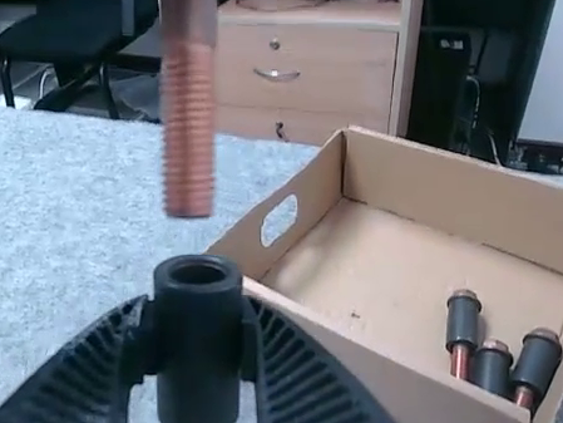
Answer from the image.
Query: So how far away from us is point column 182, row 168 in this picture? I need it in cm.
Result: It's roughly 11.1 cm from the lens.
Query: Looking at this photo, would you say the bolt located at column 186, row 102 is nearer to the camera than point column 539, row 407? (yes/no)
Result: Yes.
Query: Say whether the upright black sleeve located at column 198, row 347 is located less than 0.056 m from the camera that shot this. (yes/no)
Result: No.
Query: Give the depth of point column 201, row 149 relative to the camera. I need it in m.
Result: 0.112 m, roughly.
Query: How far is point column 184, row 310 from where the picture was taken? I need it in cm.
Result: Approximately 12.0 cm.
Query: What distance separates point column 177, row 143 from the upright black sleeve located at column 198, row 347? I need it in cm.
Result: Approximately 4.5 cm.
